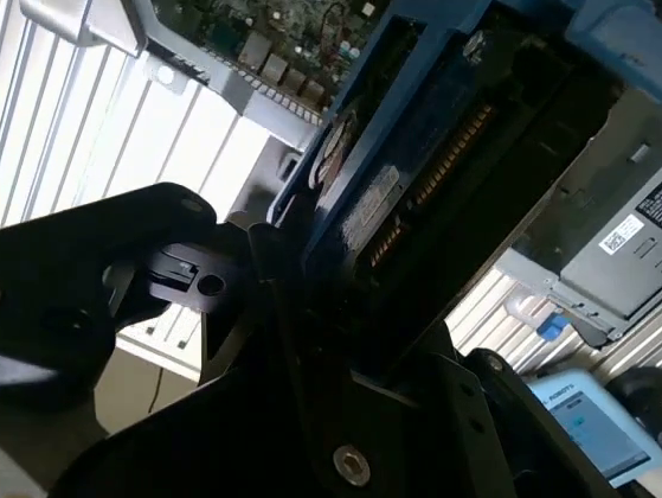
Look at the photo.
pixel (447, 361) range from camera ... 10.0cm
foreground pick, pixel (630, 50) vs pixel (587, 370) ... Pixel (630, 50)
camera-nearest of pixel (615, 472) and pixel (605, 155) ... Pixel (605, 155)
viewer distance to pixel (423, 337) ... 9.9cm
viewer distance to pixel (146, 383) ... 56.2cm
